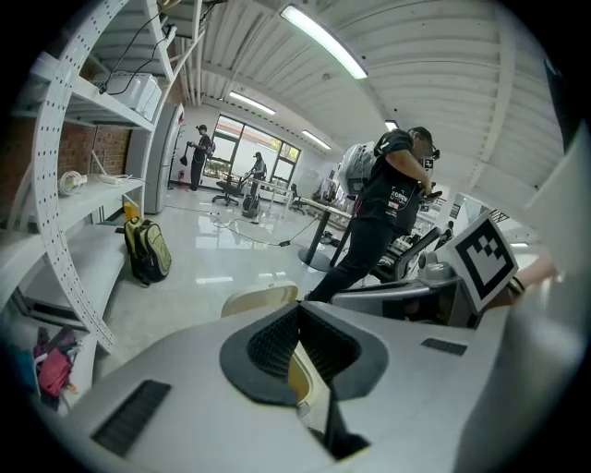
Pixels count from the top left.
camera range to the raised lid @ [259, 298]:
0.8 ft.
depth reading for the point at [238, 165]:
14.3 ft.
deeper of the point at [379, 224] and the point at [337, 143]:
The point at [337, 143].
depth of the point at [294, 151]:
16.1 ft.
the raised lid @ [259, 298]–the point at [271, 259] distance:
4.3 ft.
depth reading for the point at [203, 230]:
5.1 ft.
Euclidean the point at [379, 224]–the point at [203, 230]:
6.0 ft.
